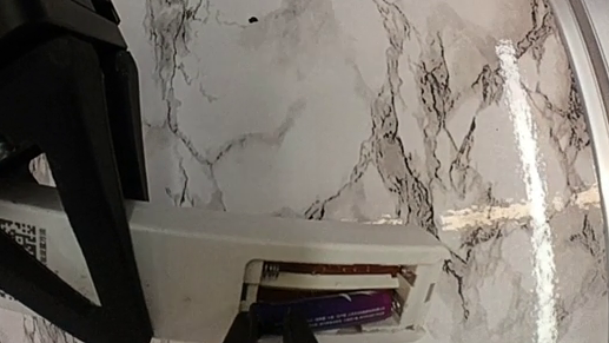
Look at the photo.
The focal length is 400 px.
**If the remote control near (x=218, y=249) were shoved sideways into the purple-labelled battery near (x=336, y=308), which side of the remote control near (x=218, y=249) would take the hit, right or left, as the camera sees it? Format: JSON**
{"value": "right"}

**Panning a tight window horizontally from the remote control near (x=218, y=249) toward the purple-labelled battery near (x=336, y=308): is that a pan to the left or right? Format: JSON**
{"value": "right"}

